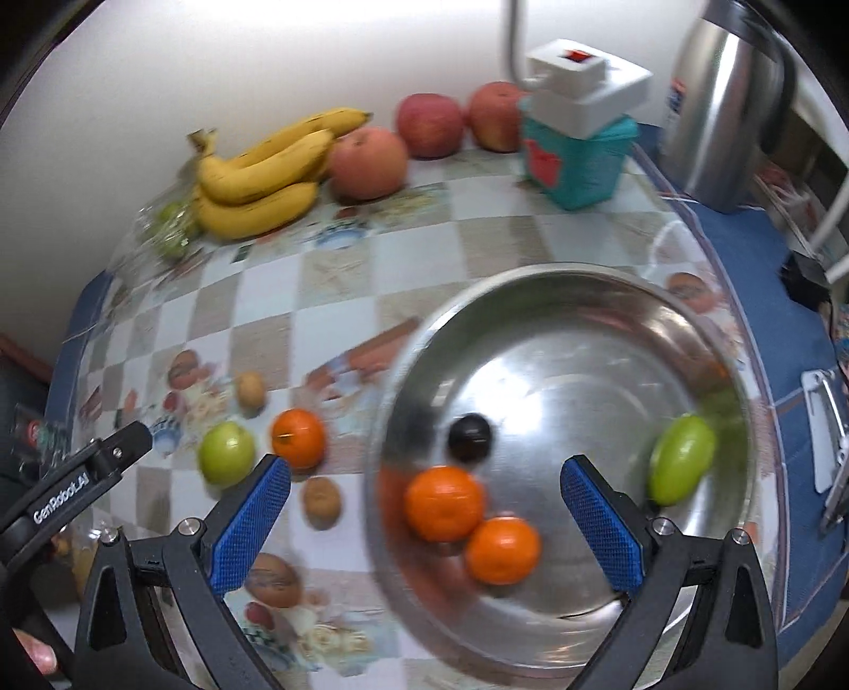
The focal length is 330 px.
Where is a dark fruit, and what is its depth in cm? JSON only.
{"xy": [470, 437], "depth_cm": 16.2}
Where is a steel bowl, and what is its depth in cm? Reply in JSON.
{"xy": [573, 358], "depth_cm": 18.9}
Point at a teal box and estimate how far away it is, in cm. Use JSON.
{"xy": [579, 173], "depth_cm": 19.7}
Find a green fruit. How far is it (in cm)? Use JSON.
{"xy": [228, 451], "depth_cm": 17.7}
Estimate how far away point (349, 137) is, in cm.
24.0
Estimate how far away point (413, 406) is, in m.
0.178
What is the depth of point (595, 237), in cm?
22.2
